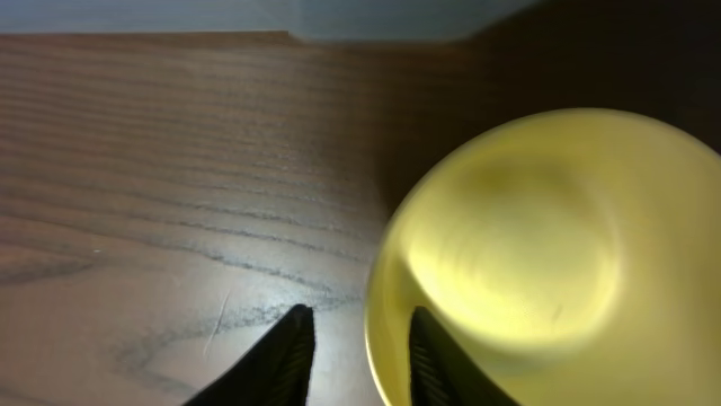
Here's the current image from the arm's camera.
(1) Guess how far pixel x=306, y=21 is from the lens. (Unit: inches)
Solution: 5.4in
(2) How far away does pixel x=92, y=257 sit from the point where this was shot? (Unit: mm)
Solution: 155mm
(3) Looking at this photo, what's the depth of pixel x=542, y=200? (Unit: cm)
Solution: 14.3cm
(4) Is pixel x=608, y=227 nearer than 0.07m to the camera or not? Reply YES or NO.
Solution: NO
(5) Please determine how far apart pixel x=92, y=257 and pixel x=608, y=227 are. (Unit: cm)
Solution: 21.3cm
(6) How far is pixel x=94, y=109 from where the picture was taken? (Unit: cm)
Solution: 14.5cm
